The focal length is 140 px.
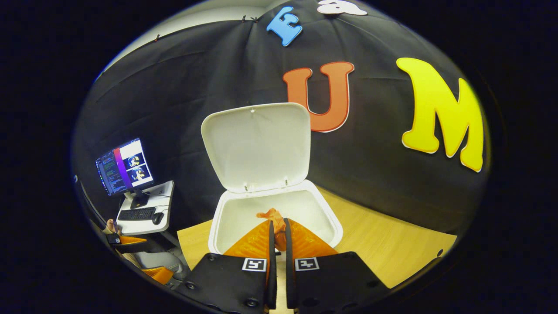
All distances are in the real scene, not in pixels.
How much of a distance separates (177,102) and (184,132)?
255 millimetres

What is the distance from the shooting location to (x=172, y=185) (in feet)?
2.489

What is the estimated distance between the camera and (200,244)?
1.320 ft

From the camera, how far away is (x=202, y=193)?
0.931 meters

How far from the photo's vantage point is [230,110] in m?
0.202

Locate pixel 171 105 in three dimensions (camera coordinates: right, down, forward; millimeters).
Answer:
(-734, -425, 662)

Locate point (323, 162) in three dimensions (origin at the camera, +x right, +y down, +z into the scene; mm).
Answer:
(179, 5, 548)

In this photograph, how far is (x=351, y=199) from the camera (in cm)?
53.0

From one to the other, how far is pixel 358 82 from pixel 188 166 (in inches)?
42.78

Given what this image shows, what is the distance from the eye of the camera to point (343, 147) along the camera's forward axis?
1.508 ft

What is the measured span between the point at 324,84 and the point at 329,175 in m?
0.411

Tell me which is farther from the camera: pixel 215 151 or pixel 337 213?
pixel 337 213

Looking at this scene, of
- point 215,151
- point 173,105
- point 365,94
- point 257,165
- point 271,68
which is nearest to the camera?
point 215,151

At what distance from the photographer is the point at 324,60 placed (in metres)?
0.369

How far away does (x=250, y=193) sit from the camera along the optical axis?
0.294m

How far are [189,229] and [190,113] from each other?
0.795 metres

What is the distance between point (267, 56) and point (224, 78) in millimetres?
340

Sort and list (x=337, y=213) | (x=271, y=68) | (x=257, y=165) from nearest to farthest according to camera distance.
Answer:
1. (x=257, y=165)
2. (x=337, y=213)
3. (x=271, y=68)

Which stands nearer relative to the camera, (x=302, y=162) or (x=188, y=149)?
(x=302, y=162)

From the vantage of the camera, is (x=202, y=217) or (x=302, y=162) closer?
(x=302, y=162)

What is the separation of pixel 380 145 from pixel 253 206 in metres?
0.425

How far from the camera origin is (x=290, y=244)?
91mm

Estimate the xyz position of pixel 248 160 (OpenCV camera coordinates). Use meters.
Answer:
(-0.058, 0.000, 0.262)
